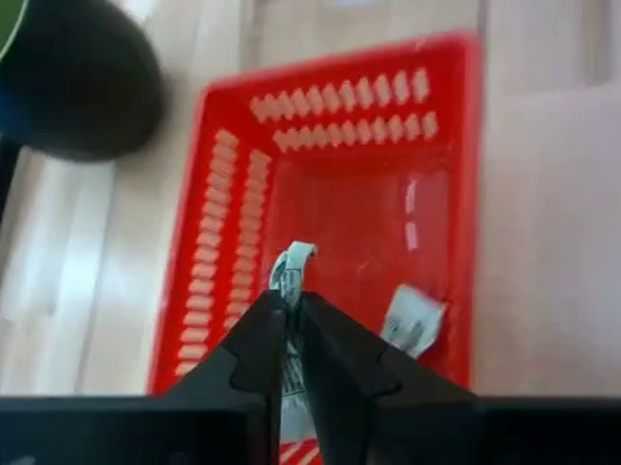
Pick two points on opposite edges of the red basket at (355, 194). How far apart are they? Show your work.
True span ≈ 11.1 cm
Edges: (179, 215), (475, 209)
Span in pixels = √((475 - 179)² + (215 - 209)²) = 296 px
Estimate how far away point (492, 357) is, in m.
0.157
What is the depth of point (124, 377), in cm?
24.5
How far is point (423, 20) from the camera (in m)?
0.204
